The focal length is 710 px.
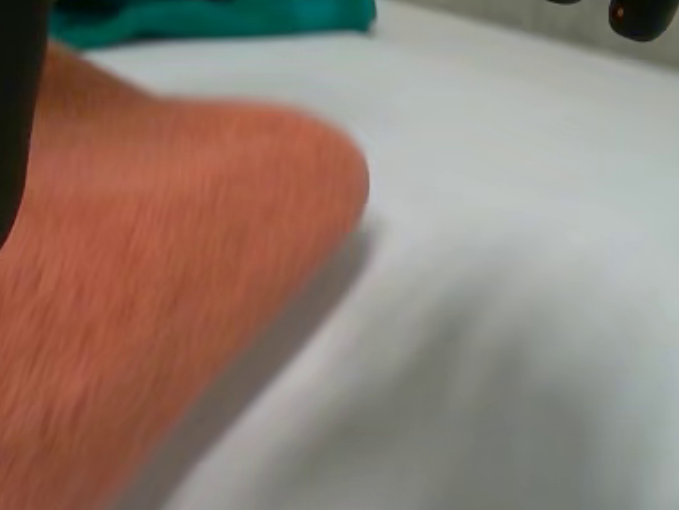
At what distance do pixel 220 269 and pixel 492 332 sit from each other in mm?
102

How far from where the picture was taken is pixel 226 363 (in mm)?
211

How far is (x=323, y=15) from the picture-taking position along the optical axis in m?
0.551

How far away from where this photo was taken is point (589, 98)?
0.509m

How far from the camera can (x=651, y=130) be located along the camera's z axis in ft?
1.523

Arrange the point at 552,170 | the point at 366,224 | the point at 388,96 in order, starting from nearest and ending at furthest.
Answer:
the point at 366,224 < the point at 552,170 < the point at 388,96

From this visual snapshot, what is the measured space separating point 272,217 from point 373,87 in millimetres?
261

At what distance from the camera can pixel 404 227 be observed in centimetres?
31.1

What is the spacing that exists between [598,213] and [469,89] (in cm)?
17.7

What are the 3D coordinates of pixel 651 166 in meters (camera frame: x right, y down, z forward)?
(0.180, -0.051, 0.405)

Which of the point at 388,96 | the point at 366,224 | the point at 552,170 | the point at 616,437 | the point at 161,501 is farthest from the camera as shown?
the point at 388,96

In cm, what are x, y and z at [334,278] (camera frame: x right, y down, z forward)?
(-0.2, 0.9, 27.3)

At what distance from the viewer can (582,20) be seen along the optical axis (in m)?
0.649

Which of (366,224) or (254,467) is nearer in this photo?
(254,467)

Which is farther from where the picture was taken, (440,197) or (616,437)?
(440,197)

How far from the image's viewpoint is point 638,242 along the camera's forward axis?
324 mm

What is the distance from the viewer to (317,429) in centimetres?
20.8

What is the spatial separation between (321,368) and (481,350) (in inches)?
2.25

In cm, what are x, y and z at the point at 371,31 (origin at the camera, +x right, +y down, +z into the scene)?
(2.8, -19.4, 60.3)

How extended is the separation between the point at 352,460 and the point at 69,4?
394 millimetres

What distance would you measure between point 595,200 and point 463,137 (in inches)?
3.44

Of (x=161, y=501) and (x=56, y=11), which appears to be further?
(x=56, y=11)

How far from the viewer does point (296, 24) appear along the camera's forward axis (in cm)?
54.1
